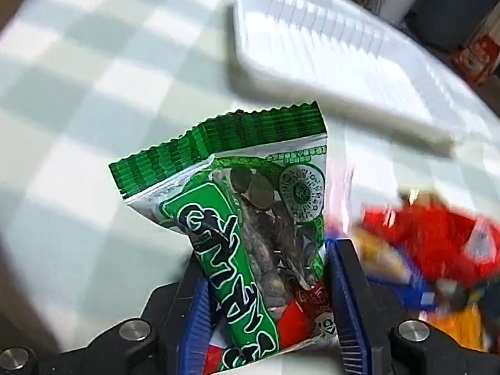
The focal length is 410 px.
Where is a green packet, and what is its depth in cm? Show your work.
Pixel: (243, 182)
Endpoints: (205, 120), (288, 303)
Span in the image = sqrt((288 - 205)**2 + (303 - 120)**2) = 201 px
True span ~ 5.9 cm
Depth = focal length * true span / span in the image = 410 * 5.9 / 201 = 12.0 cm
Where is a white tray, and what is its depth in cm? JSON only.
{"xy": [298, 46], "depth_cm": 49.5}
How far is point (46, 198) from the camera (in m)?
0.226
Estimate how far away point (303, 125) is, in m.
0.123
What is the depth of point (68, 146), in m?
0.260
